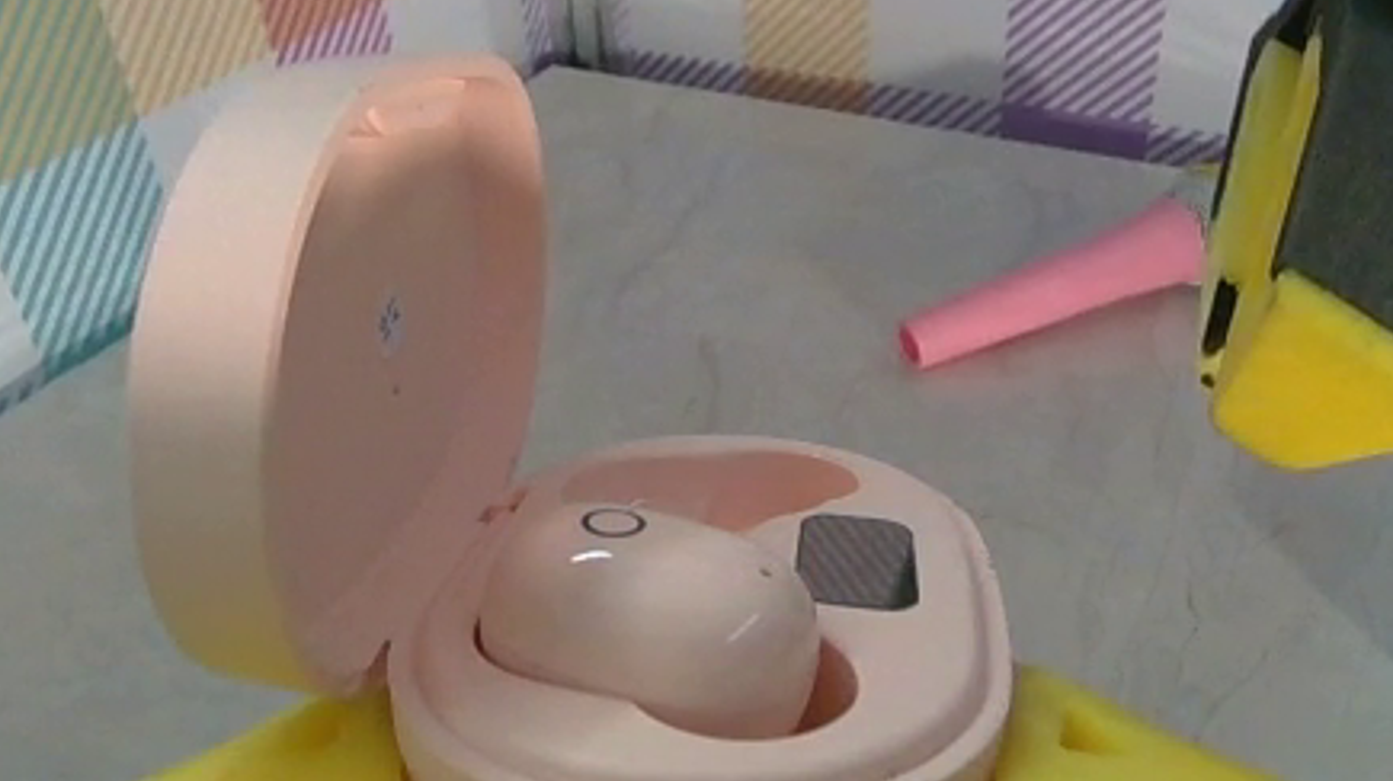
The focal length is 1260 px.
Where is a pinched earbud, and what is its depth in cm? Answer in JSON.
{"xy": [654, 609], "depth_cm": 7.2}
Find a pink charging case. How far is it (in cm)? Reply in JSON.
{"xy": [341, 312], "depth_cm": 8.0}
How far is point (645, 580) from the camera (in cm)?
7.3
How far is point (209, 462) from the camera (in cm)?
6.2
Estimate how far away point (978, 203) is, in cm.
62.8
